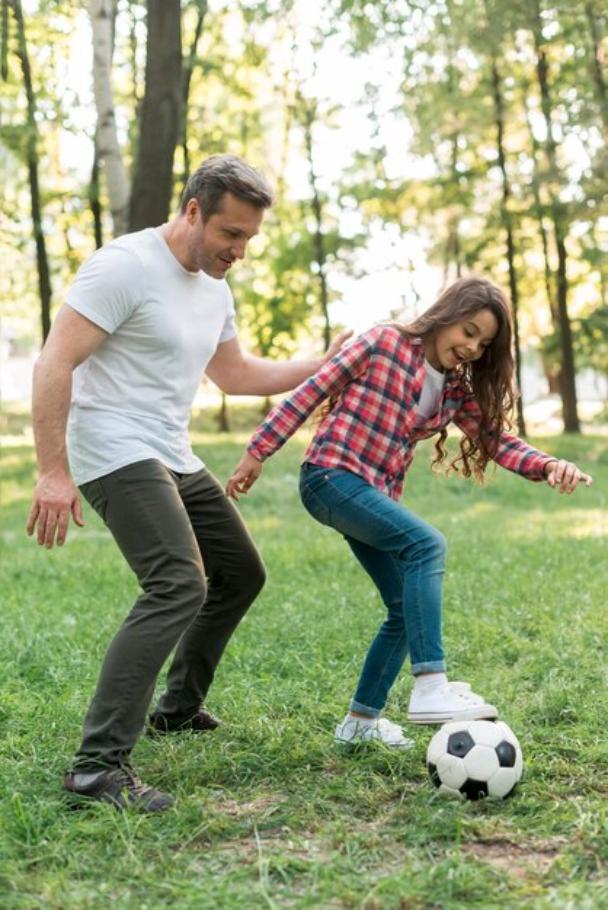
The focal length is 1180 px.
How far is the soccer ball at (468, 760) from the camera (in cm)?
410.2
